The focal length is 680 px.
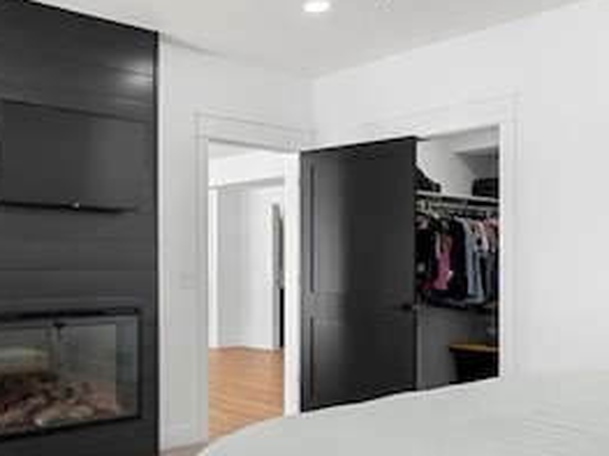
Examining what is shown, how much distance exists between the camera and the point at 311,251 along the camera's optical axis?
16.3 feet

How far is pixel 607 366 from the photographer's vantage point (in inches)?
148

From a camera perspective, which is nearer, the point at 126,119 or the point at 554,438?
the point at 554,438

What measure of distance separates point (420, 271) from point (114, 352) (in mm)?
2325

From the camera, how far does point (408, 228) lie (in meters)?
4.35

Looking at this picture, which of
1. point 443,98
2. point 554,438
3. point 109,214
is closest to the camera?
point 554,438

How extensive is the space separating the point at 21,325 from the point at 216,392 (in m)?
3.00

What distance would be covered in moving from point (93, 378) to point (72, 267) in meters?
0.67

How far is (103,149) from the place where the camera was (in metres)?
3.72

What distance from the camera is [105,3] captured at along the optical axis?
354 centimetres

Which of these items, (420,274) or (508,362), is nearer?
(508,362)

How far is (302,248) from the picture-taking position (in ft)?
16.6

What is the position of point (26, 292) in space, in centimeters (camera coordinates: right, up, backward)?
(-147, -34, -339)

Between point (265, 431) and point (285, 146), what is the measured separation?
11.6 ft

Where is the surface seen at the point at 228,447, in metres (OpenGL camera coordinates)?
(-0.19, -0.53, -1.62)

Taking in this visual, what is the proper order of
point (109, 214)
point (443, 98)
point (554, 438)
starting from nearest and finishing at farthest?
point (554, 438) → point (109, 214) → point (443, 98)

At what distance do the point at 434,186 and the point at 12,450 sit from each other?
378 centimetres

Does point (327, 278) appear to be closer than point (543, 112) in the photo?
No

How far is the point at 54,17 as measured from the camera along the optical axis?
11.7 ft

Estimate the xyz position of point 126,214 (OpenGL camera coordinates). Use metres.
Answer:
(-1.06, 0.08, -3.91)

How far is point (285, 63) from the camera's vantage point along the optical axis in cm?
485

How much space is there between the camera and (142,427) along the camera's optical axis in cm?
390

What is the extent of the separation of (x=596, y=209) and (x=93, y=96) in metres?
2.74
